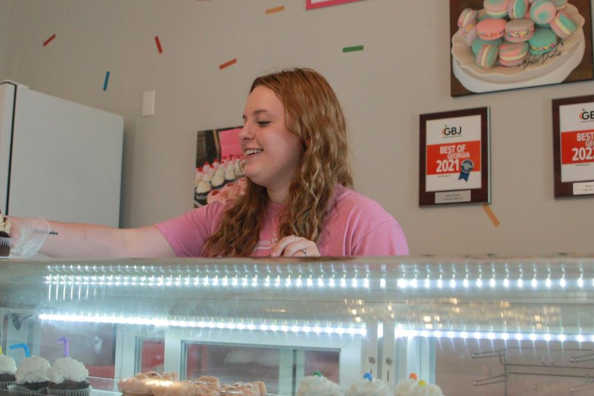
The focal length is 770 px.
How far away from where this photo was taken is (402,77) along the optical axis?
3168 millimetres

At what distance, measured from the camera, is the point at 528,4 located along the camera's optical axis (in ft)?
9.54

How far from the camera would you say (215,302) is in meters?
1.45

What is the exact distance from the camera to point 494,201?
289cm

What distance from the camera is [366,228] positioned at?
195 centimetres

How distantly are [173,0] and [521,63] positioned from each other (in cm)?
187

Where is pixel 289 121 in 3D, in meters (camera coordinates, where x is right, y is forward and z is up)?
(-0.02, 2.11, 0.21)

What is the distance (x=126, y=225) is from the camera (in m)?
3.93

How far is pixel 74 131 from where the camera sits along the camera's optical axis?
11.9ft

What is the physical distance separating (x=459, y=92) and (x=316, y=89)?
101 cm

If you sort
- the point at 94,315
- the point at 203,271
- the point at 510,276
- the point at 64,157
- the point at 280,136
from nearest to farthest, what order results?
the point at 510,276
the point at 203,271
the point at 94,315
the point at 280,136
the point at 64,157

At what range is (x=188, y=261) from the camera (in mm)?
1286

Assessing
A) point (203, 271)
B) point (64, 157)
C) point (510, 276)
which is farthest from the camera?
point (64, 157)

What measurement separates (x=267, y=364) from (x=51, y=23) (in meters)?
3.51

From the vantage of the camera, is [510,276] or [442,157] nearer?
[510,276]

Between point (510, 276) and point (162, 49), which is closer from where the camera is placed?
point (510, 276)

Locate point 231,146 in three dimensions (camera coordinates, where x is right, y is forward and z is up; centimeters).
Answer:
(-30, 356, 24)

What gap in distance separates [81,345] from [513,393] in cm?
88

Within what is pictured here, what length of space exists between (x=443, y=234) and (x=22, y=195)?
1805 millimetres

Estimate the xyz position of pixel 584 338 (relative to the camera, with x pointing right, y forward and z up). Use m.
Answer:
(0.42, 1.15, -0.21)

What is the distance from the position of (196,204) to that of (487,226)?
140 centimetres

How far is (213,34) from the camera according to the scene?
376 centimetres
